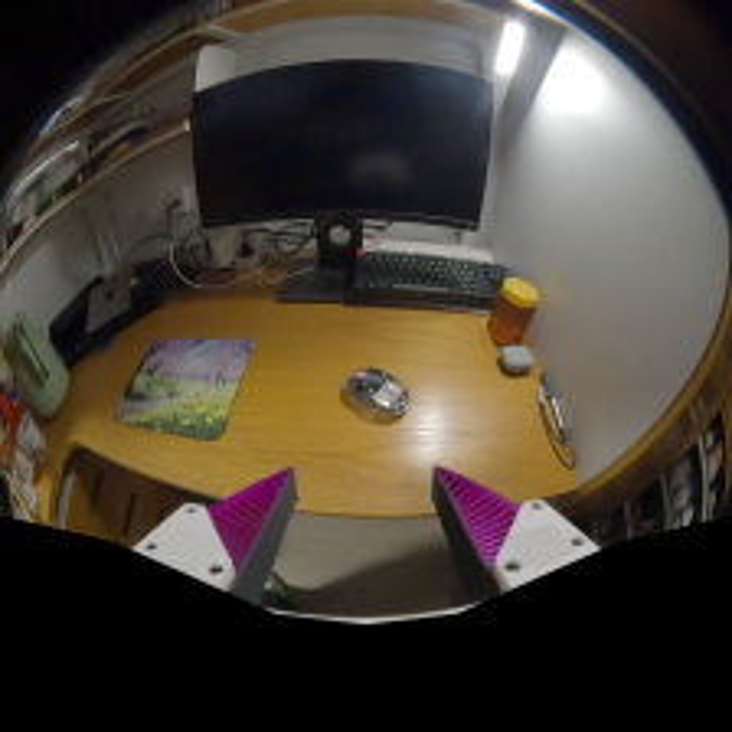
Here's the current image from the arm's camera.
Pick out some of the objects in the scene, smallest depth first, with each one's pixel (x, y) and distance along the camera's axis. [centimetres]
computer mouse: [374, 393]; 40.8 cm
colorful mouse pad: [184, 387]; 42.6 cm
orange bottle yellow lid: [517, 292]; 45.7 cm
black keyboard: [446, 282]; 57.2 cm

